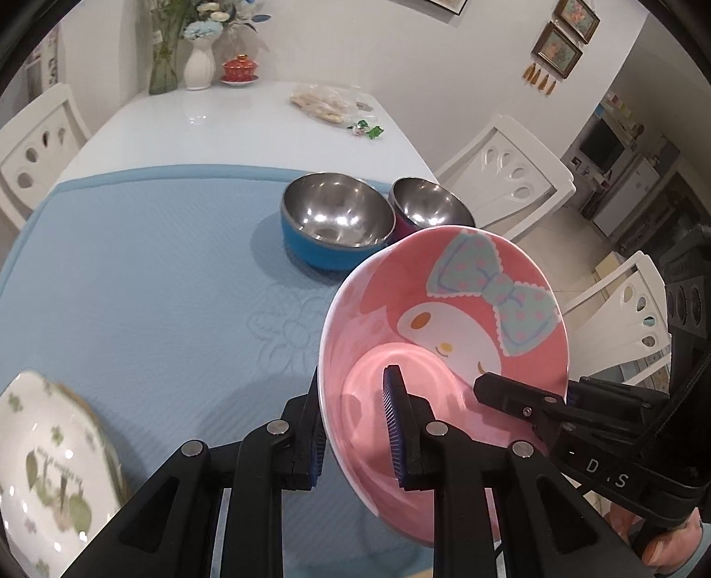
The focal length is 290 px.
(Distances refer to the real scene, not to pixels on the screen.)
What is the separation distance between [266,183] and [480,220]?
1.964 feet

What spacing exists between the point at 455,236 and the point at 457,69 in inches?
41.11

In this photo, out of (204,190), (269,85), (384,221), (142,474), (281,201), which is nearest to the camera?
(142,474)

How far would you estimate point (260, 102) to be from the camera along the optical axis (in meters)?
0.57

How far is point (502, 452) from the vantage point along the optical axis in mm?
63

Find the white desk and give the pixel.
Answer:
(211, 117)

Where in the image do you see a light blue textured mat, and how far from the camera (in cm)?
(142,279), 23.1 cm

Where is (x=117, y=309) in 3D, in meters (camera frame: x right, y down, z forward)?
(-0.234, 0.017, 0.205)

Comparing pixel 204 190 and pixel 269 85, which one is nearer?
pixel 204 190

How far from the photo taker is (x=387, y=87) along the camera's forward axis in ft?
2.61

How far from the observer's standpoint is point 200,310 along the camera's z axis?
0.773ft

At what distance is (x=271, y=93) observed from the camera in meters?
0.63

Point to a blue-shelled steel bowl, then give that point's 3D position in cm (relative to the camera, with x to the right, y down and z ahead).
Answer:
(334, 221), at (-2.4, -7.7, 31.7)

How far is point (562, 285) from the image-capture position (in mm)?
1926

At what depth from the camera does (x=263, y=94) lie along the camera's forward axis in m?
0.61

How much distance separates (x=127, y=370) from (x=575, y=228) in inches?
170.24

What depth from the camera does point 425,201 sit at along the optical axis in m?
0.36

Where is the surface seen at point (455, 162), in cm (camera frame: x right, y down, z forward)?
(31.7, -40.6, 80.6)

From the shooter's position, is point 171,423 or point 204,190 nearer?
point 171,423

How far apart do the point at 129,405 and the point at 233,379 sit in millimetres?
102
